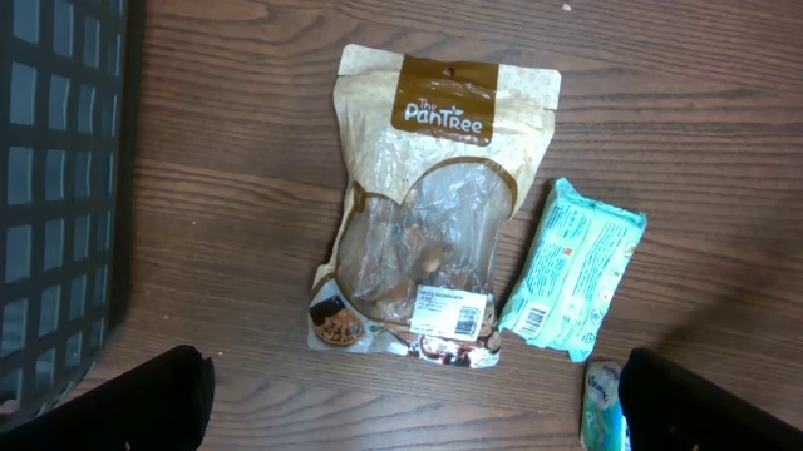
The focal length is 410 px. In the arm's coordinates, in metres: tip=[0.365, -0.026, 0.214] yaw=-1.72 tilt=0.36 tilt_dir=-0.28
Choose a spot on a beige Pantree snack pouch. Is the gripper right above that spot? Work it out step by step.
Beige Pantree snack pouch: at (447, 123)
Spot straight below the gripper: (388, 245)
Error right in the picture ~ 0.039 m
Error up in the picture ~ 0.086 m
Picture right, in the arm's axes = (cos(yaw), sin(yaw)) = (cos(-1.72), sin(-1.72)) = (-0.149, -0.989)
Picture up, in the arm's axes = (-sin(yaw), cos(yaw)) = (0.989, -0.149)
Move = error right * picture right + error up * picture up = 0.039 * (-0.149, -0.989) + 0.086 * (0.989, -0.149) = (0.079, -0.051) m
New position = tip + move = (0.365, -0.026) + (0.079, -0.051) = (0.444, -0.077) m
Distance to move = sqrt(0.079**2 + (-0.051)**2) = 0.094 m
Lined up (within 0.02 m)? 0.094 >= 0.02, so no
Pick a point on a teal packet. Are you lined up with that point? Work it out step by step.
Teal packet: at (590, 232)
Spot straight below the gripper: (388, 245)
Error right in the picture ~ 0.144 m
Error up in the picture ~ 0.012 m
Picture right, in the arm's axes = (cos(yaw), sin(yaw)) = (cos(-1.72), sin(-1.72)) = (-0.149, -0.989)
Picture up, in the arm's axes = (-sin(yaw), cos(yaw)) = (0.989, -0.149)
Move = error right * picture right + error up * picture up = 0.144 * (-0.149, -0.989) + 0.012 * (0.989, -0.149) = (-0.010, -0.144) m
New position = tip + move = (0.365, -0.026) + (-0.010, -0.144) = (0.355, -0.170) m
Distance to move = sqrt((-0.010)**2 + (-0.144)**2) = 0.144 m
Lined up (within 0.02 m)? 0.144 >= 0.02, so no
